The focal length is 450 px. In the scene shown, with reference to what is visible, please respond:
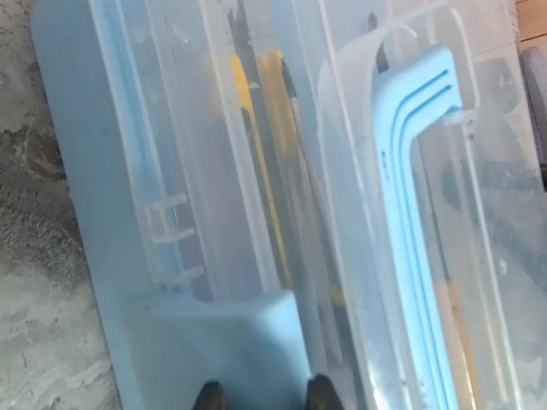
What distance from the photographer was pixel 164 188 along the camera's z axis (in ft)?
0.405

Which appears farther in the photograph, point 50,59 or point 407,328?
point 50,59

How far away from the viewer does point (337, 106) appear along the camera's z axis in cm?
10.1

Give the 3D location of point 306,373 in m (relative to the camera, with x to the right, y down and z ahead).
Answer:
(0.006, 0.030, 0.094)

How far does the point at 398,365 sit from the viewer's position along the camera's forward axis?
0.110 m

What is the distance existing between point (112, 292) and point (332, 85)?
11.5cm

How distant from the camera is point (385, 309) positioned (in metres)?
0.108

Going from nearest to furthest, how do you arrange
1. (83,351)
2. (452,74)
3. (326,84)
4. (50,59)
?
(326,84) → (452,74) → (50,59) → (83,351)

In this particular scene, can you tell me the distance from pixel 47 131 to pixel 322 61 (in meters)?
0.122

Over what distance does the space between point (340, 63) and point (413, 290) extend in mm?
55

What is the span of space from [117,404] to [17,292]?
0.060 m

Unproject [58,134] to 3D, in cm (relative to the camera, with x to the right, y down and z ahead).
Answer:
(-8.3, -2.6, 17.2)

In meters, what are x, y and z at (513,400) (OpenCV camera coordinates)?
(0.076, 0.057, 0.154)

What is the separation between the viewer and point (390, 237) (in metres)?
0.106

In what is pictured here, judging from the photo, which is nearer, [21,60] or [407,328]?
[407,328]

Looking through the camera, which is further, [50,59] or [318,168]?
[50,59]

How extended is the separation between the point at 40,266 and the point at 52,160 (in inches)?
1.47

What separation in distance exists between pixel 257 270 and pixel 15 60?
125 mm

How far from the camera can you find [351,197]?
10.3 centimetres

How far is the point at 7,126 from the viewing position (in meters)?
0.163

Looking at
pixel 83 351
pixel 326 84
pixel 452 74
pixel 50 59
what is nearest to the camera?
pixel 326 84

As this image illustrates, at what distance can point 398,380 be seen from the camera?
0.110 m

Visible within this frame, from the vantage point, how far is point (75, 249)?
181mm
